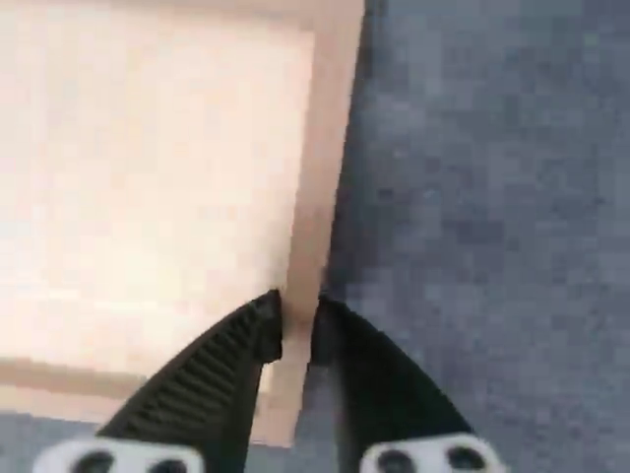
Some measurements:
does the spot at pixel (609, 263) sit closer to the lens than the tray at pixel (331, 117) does no
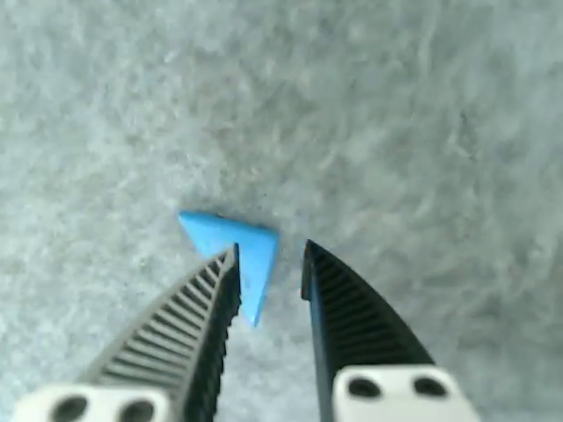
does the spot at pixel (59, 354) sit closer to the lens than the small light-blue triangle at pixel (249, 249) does no
